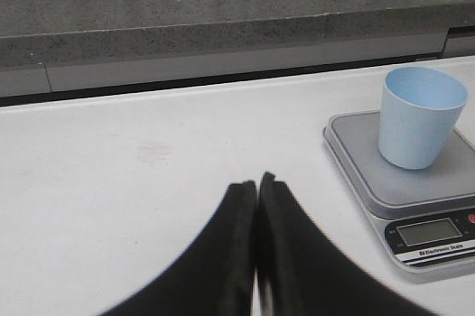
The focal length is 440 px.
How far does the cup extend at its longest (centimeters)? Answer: 10.3 cm
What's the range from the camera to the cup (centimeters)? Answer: 39.4 cm
